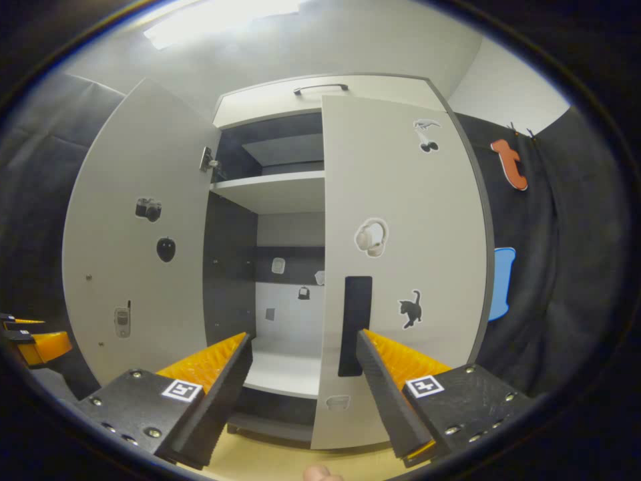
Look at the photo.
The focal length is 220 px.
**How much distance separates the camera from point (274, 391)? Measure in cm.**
Around 32.4 centimeters.

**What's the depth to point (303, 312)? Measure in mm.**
Around 650 millimeters.

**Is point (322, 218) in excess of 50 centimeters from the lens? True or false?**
True.

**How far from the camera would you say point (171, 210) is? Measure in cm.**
Around 27.2 centimeters.

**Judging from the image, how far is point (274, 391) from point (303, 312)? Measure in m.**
Around 0.339 meters.

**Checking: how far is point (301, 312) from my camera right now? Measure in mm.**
Around 651 millimeters.

